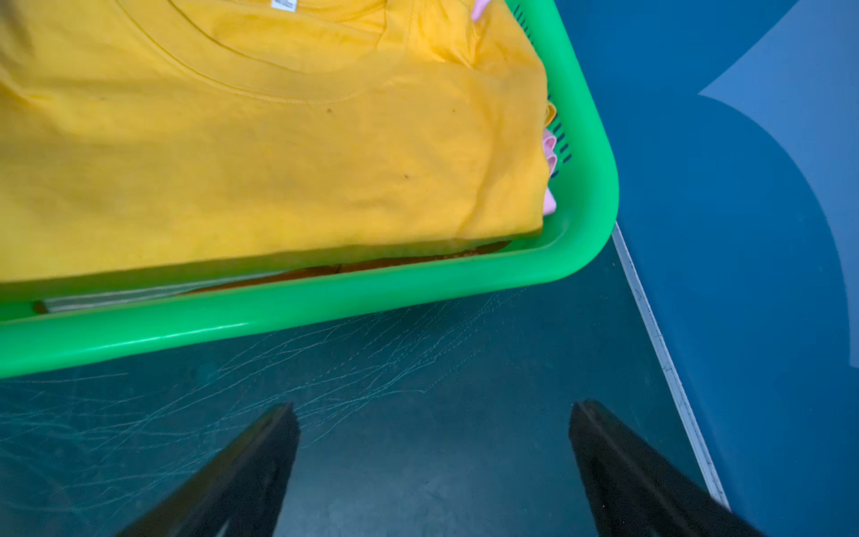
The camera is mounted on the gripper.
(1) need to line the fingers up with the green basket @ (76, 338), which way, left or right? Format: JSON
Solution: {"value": "left"}
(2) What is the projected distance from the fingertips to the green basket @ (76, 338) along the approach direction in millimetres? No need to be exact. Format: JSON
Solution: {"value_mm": 16}
